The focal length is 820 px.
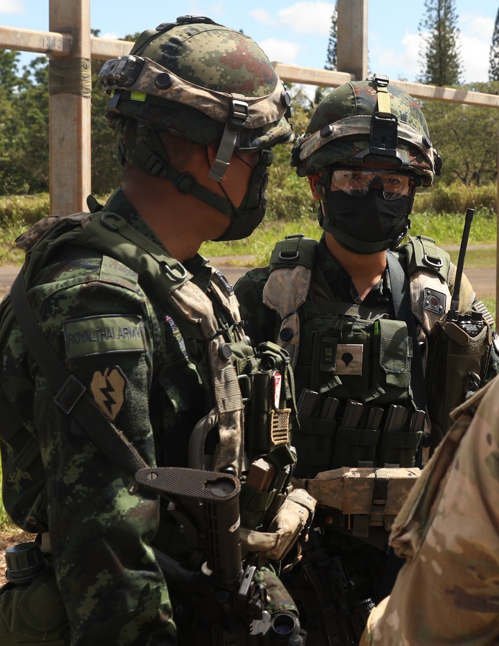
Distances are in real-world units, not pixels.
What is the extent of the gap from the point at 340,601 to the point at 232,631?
1.05 meters

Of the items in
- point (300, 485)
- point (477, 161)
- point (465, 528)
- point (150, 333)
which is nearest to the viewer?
point (465, 528)

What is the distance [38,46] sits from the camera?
3134mm

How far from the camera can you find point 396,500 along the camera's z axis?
274 cm

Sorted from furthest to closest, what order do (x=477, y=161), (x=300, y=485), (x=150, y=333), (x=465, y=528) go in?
(x=477, y=161), (x=300, y=485), (x=150, y=333), (x=465, y=528)

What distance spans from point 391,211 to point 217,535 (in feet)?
5.21

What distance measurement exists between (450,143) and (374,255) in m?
32.1

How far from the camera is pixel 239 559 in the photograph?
5.78ft

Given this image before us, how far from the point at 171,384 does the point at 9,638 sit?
65 cm

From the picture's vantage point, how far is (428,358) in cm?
302

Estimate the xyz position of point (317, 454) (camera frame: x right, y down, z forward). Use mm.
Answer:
(238, 463, 2889)

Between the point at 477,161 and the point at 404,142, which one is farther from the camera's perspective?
the point at 477,161

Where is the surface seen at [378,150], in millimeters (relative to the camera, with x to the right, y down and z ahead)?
(457, -611, 2918)

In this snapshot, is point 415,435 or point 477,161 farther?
point 477,161

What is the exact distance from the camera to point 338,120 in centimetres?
306

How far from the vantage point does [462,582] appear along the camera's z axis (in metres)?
1.12

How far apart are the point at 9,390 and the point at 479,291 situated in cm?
1108

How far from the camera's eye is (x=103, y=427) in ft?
5.37

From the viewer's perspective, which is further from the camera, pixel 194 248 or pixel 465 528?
pixel 194 248

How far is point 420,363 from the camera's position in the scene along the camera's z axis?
2.97m

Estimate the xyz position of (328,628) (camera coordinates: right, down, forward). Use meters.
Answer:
(0.26, 1.03, 2.75)

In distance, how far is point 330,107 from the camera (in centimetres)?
314

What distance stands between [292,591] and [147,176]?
1510 mm
